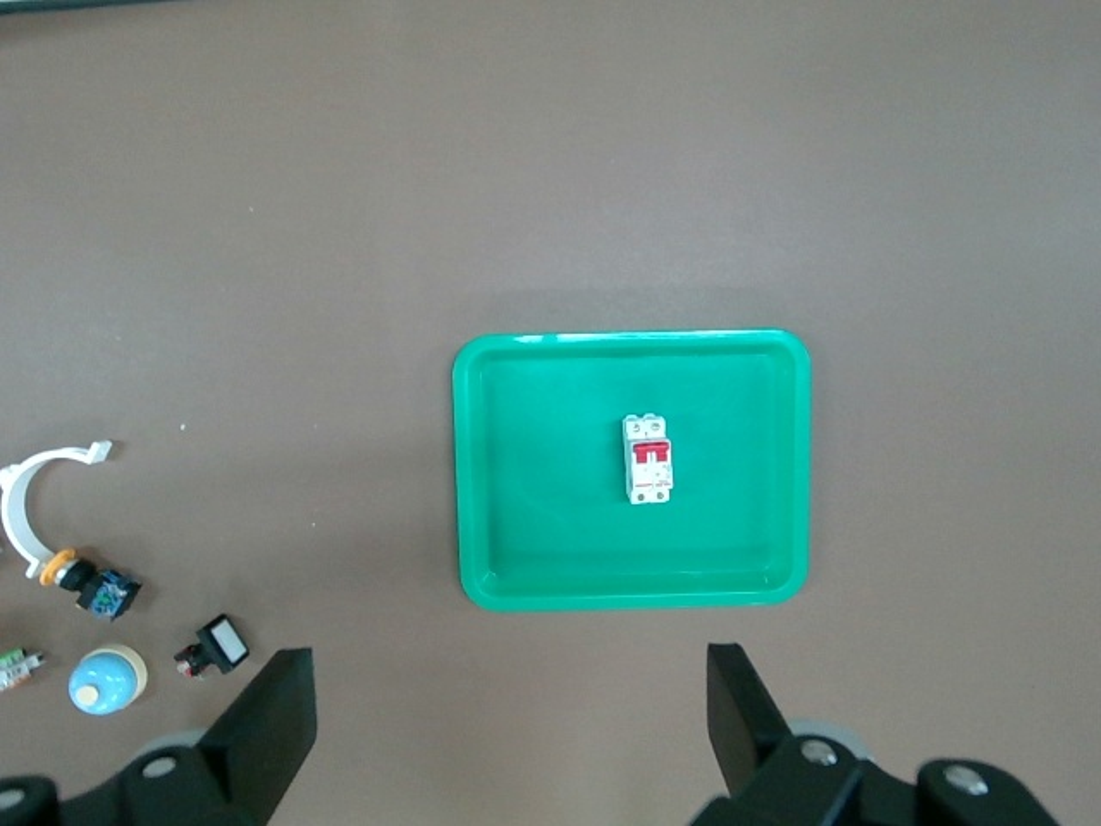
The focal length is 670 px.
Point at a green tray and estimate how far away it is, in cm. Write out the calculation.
Position in the image: (553, 534)
Endpoints: (457, 474), (809, 466)
Size in the image = √((809 - 457)² + (474 - 466)²) = 352 px
Real size ≈ 33.5 cm
Distance = focal length · real size / size in the image = 670 · 33.5 / 352 = 63.8 cm
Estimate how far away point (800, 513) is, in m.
0.64
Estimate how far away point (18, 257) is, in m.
0.63
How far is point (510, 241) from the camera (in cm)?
63.0
